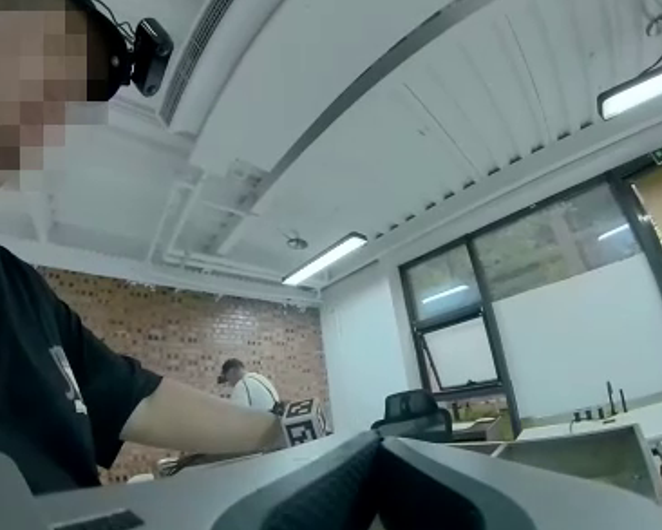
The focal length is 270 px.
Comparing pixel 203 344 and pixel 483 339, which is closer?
pixel 483 339

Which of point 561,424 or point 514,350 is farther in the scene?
point 514,350

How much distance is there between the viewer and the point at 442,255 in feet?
9.747

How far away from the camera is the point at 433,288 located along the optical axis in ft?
9.763

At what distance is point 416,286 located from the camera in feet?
10.324

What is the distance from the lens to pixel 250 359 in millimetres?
3251

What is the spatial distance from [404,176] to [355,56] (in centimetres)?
133.0

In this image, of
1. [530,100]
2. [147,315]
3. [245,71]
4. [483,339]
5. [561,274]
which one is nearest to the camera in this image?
[245,71]

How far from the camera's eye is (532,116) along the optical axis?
1.663m

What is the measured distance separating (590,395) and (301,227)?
325.0cm

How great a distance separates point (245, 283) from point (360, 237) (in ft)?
5.897

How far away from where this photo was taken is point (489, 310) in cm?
239.5

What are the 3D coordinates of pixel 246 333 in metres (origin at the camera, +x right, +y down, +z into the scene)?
(-1.070, 0.836, 3.368)

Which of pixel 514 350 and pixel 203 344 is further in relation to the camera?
pixel 203 344

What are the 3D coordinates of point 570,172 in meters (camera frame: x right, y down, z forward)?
(2.050, -0.904, 1.825)

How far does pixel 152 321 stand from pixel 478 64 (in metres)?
3.668

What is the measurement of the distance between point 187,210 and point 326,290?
2327mm

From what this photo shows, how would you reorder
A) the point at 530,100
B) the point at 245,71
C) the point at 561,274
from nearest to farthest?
the point at 245,71
the point at 530,100
the point at 561,274

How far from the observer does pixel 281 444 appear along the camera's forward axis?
47.4 centimetres

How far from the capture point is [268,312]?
3.660 m

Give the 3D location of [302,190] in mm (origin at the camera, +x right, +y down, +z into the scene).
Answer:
(-256, -659, 2461)

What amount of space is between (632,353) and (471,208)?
78.49 inches

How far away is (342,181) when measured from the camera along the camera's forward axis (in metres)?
2.387
